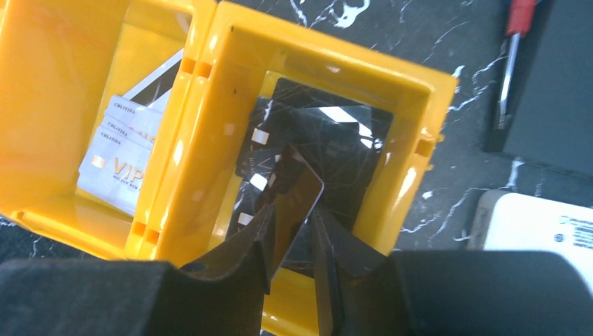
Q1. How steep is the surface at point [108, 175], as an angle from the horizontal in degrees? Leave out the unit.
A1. 4

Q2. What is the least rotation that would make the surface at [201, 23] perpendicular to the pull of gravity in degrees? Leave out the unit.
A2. 4

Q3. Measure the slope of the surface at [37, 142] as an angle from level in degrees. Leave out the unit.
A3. 86

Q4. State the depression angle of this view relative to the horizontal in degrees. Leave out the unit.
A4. 86

